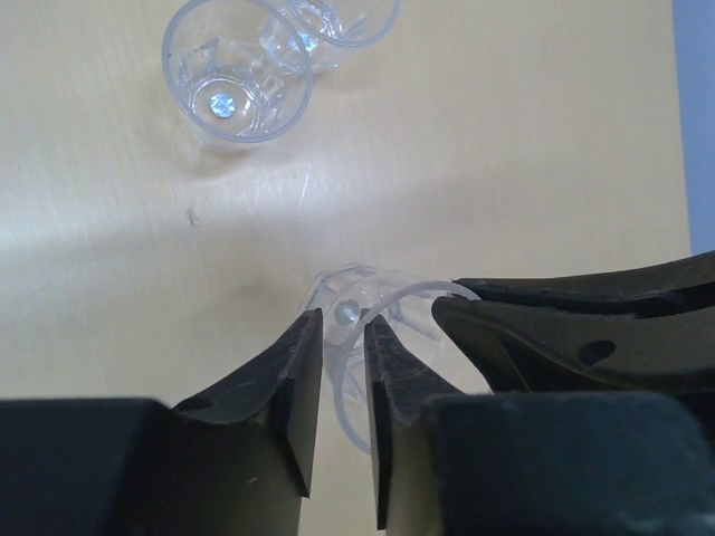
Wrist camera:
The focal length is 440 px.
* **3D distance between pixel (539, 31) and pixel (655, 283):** 32 cm.
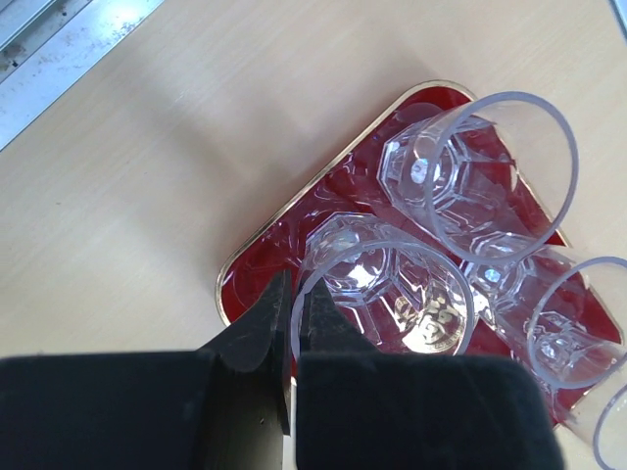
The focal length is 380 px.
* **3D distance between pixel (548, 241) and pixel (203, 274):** 20 cm.
